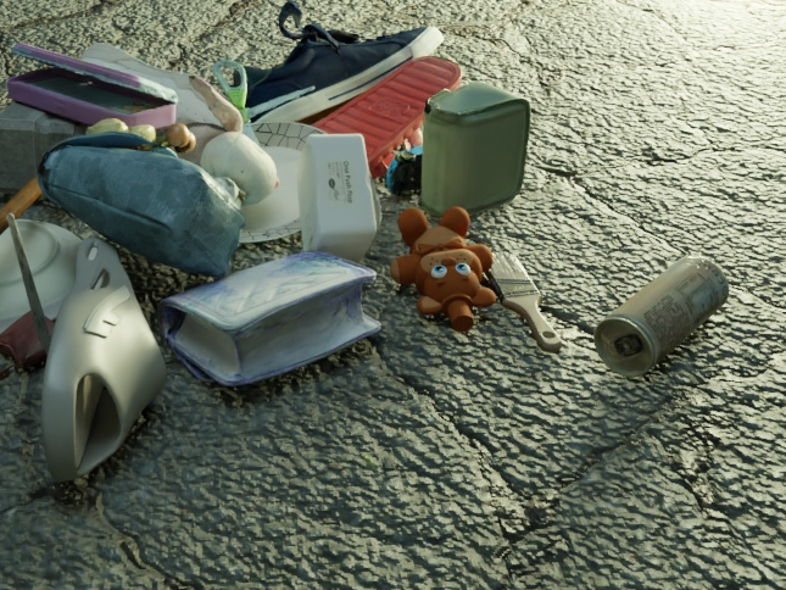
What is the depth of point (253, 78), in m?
1.34
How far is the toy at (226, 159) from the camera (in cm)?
108.3
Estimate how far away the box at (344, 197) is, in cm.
104.8
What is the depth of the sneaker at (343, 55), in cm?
131.7
